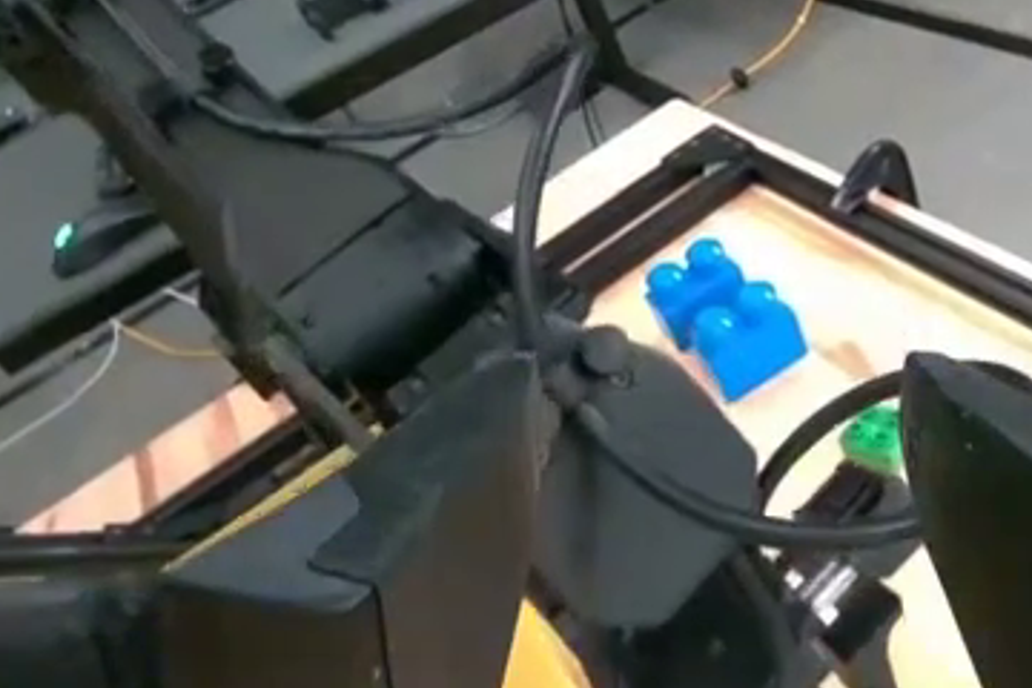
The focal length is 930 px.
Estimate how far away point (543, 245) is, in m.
0.79
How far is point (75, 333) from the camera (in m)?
0.96
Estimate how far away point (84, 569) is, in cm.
57.7
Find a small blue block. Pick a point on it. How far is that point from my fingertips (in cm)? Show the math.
Where the fingertips would meet: pixel (736, 389), depth: about 10.9 cm
Small blue block: pixel (752, 342), depth: about 58.2 cm
Forward = object depth - fingertip depth = 58.2 - 10.9 = 47.3 cm
Right of the fingertips: about 5.6 cm
Down from the fingertips: about 5.1 cm
Straight-line distance = sqrt(forward^2 + right^2 + down^2) = sqrt(47.3^2 + 5.6^2 + 5.1^2) = 47.9 cm
